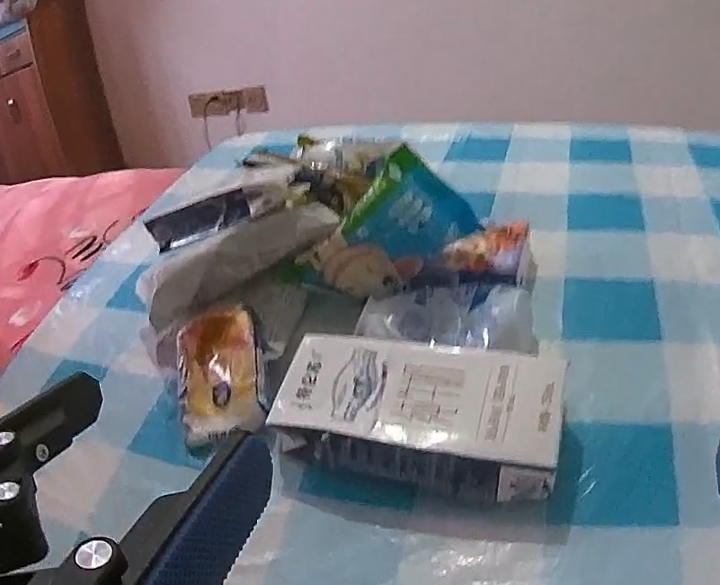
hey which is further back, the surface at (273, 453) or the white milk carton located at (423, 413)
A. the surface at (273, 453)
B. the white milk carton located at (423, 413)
A. the surface at (273, 453)
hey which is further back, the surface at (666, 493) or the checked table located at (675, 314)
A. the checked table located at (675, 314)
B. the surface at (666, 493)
A. the checked table located at (675, 314)
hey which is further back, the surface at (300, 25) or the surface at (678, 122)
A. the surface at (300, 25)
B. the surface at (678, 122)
A. the surface at (300, 25)
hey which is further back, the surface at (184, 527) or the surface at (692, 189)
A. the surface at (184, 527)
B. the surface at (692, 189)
B. the surface at (692, 189)
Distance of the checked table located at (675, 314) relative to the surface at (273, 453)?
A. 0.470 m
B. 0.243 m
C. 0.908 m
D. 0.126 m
B. 0.243 m
